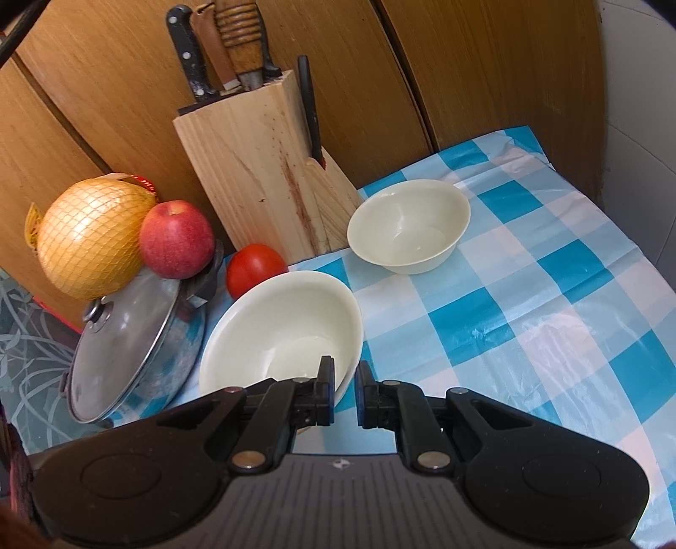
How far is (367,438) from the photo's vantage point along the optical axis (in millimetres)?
214

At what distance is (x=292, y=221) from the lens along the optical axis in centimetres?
32.1

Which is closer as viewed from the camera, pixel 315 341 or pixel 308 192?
pixel 315 341

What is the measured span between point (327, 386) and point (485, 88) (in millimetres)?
407

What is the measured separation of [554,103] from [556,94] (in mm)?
15

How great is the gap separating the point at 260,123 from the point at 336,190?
0.102 metres

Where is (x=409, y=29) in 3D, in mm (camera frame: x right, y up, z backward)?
(75, 290, -251)

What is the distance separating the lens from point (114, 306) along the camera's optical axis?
0.306m

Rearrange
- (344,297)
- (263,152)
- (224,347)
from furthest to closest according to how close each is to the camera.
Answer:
(263,152) → (224,347) → (344,297)

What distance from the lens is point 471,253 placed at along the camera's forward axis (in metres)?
0.273

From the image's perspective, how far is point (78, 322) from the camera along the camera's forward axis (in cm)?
48.7

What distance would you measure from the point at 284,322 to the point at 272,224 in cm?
15.8

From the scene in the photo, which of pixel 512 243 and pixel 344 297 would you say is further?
pixel 512 243

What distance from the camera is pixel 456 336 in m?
0.233

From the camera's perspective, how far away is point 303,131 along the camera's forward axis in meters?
0.261

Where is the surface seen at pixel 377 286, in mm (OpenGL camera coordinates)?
(35, 7, -296)

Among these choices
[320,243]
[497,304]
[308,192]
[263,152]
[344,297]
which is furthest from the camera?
[320,243]

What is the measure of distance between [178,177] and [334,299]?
29.2 cm

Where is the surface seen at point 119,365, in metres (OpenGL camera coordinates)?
(-0.223, -0.072, -0.255)

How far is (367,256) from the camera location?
269 millimetres

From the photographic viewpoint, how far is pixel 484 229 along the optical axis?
11.11 inches

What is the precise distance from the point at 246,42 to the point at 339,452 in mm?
320
